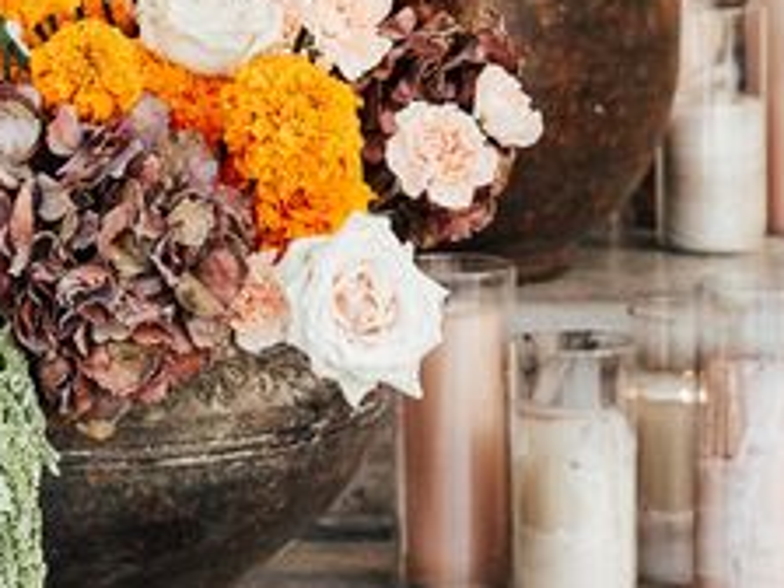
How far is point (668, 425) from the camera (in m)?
2.128
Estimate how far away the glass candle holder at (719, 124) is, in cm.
238.8
